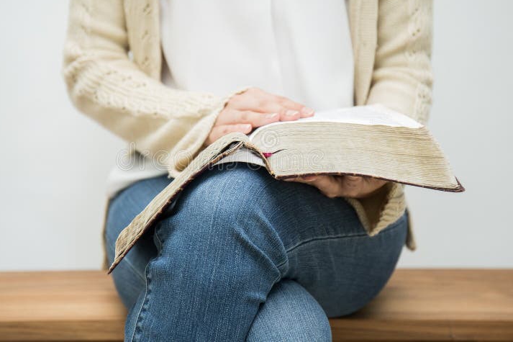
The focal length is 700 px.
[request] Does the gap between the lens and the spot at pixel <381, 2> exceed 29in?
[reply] yes
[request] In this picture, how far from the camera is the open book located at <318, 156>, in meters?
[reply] 0.69m
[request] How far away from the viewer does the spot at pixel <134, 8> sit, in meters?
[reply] 0.97m
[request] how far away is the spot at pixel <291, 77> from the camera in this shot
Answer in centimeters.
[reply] 94cm
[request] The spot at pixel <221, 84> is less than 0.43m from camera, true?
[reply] no
